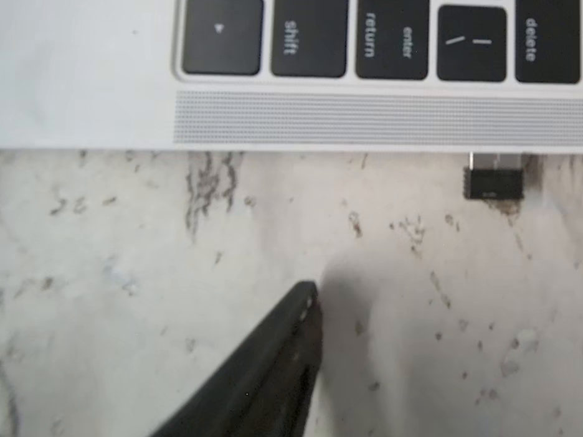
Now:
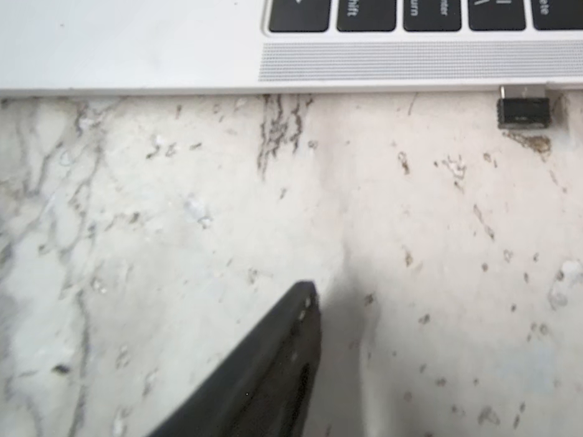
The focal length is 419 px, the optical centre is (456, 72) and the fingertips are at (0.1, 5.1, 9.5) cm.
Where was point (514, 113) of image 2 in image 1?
[482, 188]
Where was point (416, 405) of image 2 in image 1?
out of view
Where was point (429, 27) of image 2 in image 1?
[388, 74]
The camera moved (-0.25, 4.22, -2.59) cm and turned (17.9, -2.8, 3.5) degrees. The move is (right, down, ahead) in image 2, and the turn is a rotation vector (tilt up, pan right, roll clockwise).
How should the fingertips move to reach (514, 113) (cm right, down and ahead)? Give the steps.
In image 1: (482, 188)
Lens distortion: small
Without the rotation = (482, 188) rotated by (-17.9, 2.8, -3.5) degrees = (521, 346)
Parallax in y = 346 − 113 = 233 px
Pixels from centre = 346 − 72 = 274 px
Depth = (focal length × move down − pixels from centre × move ahead) / parallax = (419 × 4.22 − 274 × (-2.59)) / 233 = (1768.18 − (-709.66)) / 233 = 2477.84 / 233 = 10.6 cm
Right of the camera = (x − centre x) × depth / focal length = (514 − 456) × 10.6 / 419 = 1.5 cm
Down from the camera = (y − centre y) × depth / focal length = (113 − 72) × 10.6 / 419 = 1.0 cm
Offset = (right, down, depth) − fingertips = (1.5, 1.0, 10.6) − (0.1, 5.1, 9.5) = (1.4, -4.1, 1.1) cm
Between the fingers? no
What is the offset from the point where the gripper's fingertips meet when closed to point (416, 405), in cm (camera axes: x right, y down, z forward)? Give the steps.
In image 1: out of view, so can't triangulate
Depth by eye ≈ 9.2 cm
Right of the camera ≈ -0.9 cm
Down from the camera ≈ 6.9 cm
Offset = (right, down, depth) − fingertips = (-0.9, 6.9, 9.2) − (0.1, 5.1, 9.5) = (-1.0, 1.8, -0.3) cm
Between the fingers? maybe
